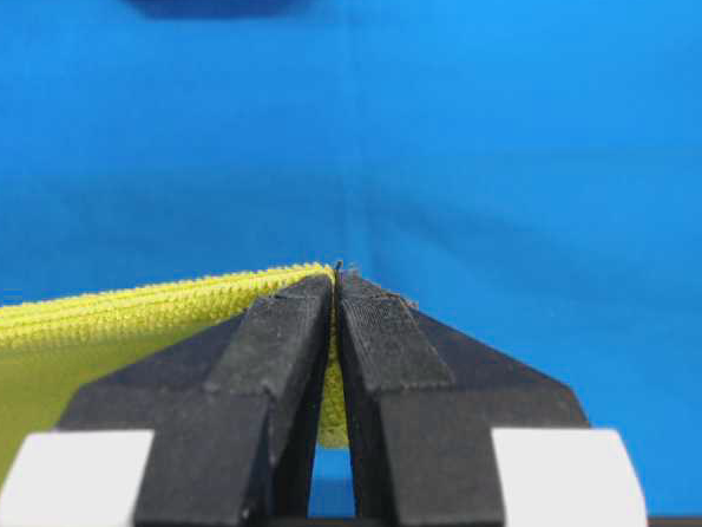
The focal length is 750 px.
Q1. What's the camera's distance to the spot at pixel (378, 441)? Reply in plain English.
A1. The camera depth at the spot at pixel (378, 441) is 0.088 meters.

Q2. Guess how far the spot at pixel (608, 391) is from the lens. Reply in plain English.
A2. The camera sees the spot at pixel (608, 391) at a depth of 0.267 meters.

Q3. Need depth of the spot at pixel (493, 277) from the camera. Reply in plain English.
A3. The camera depth at the spot at pixel (493, 277) is 0.281 meters.

Q4. Depth estimate for the spot at pixel (657, 319), please. Reply in plain English.
A4. The picture puts the spot at pixel (657, 319) at a depth of 0.276 meters.

Q5. What's the camera's distance to the spot at pixel (293, 246)? Reply in plain English.
A5. From the viewpoint of this photo, the spot at pixel (293, 246) is 0.284 meters away.

Q6. Tell me the distance from the viewpoint to the spot at pixel (634, 381). Reply in plain English.
A6. The picture puts the spot at pixel (634, 381) at a depth of 0.268 meters.

Q7. Tell me how far into the scene the spot at pixel (46, 64) sits, measured from the camera. Reply in plain English.
A7. The range from the camera to the spot at pixel (46, 64) is 0.314 meters.

Q8. How far is the spot at pixel (657, 319) from the spot at pixel (293, 246)? Reply in plain English.
A8. A straight line from the spot at pixel (657, 319) to the spot at pixel (293, 246) would be 0.136 meters long.

